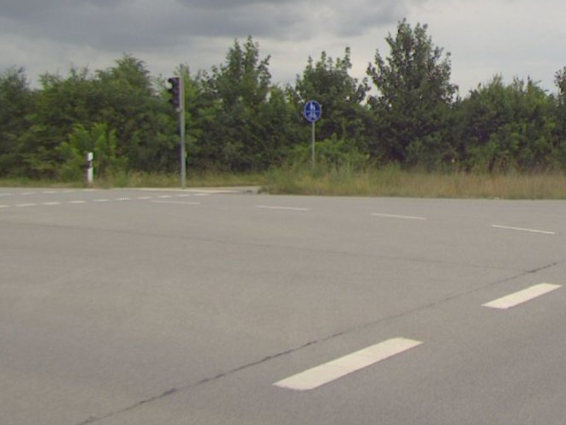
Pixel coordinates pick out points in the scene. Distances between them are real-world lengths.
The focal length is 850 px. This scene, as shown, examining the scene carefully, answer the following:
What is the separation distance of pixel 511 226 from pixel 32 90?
25414 millimetres

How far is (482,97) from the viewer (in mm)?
35433

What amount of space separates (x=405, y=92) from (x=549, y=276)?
27.7 m

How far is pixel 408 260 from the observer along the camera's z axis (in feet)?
32.8

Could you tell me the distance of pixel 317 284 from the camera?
8402 mm

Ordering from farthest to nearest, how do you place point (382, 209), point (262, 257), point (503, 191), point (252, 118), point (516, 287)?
point (252, 118)
point (503, 191)
point (382, 209)
point (262, 257)
point (516, 287)

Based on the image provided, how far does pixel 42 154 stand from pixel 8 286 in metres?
24.0

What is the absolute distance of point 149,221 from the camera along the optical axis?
573 inches

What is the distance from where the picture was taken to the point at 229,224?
551 inches

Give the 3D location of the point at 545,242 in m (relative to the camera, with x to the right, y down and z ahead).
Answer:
(3.69, 0.42, 11.68)

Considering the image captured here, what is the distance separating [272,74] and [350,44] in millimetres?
3476

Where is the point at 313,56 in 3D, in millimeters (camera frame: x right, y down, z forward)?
(1296, -6235, 35227)

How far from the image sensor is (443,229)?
13.3 metres

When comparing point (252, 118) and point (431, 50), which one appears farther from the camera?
point (431, 50)

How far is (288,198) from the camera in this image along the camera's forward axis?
67.2ft

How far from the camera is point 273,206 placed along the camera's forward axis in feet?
58.4

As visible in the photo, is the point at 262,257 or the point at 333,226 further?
the point at 333,226

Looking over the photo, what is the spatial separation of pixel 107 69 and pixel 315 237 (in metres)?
22.2

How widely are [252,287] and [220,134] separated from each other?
80.9 ft

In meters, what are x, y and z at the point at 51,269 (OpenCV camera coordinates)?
(-2.37, 0.55, 9.43)

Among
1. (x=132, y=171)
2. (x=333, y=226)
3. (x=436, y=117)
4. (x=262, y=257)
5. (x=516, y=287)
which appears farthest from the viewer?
(x=436, y=117)

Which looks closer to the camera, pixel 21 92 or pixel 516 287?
pixel 516 287

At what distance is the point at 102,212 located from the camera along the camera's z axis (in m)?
16.2
